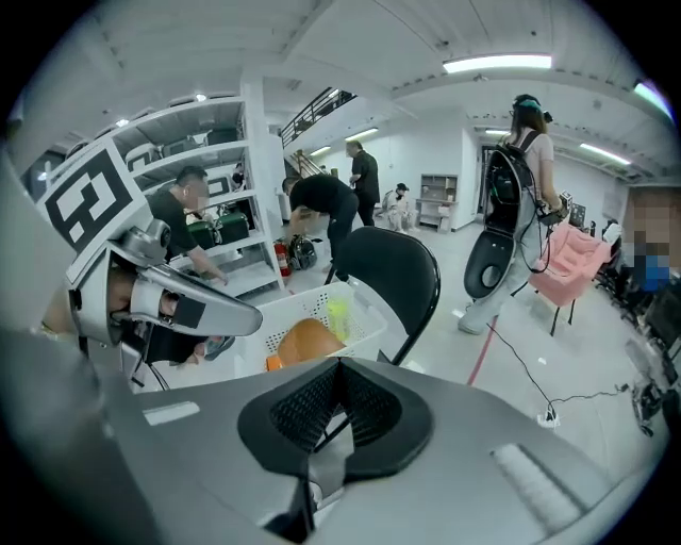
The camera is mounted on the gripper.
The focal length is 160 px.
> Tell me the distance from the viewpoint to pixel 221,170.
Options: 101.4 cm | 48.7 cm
101.4 cm
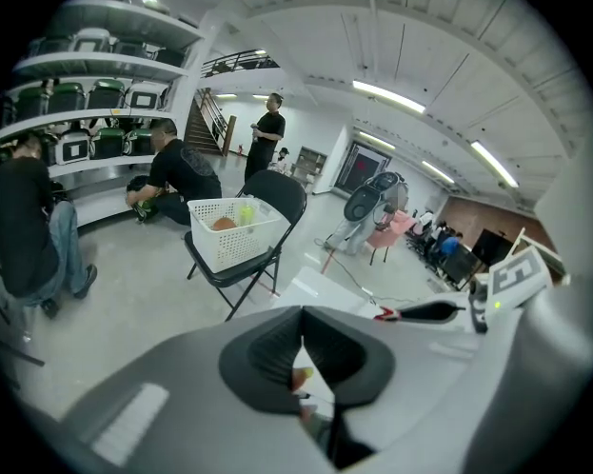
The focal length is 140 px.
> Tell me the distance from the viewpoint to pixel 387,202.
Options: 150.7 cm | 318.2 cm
150.7 cm
